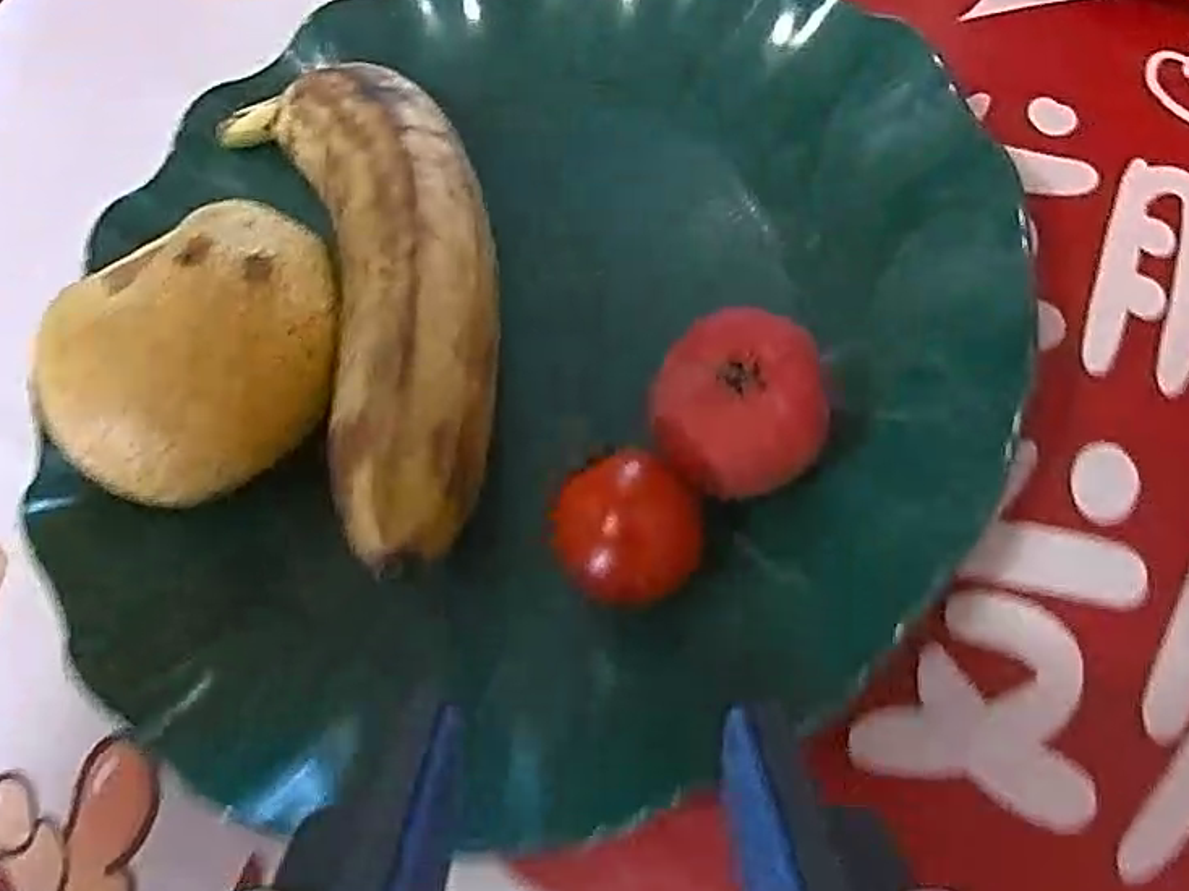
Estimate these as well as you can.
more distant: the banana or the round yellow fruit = banana
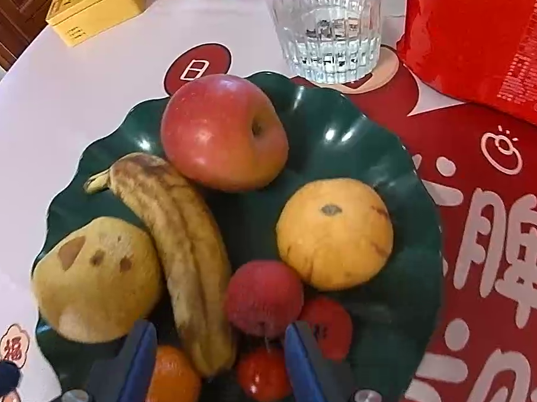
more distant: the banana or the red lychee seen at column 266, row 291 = banana
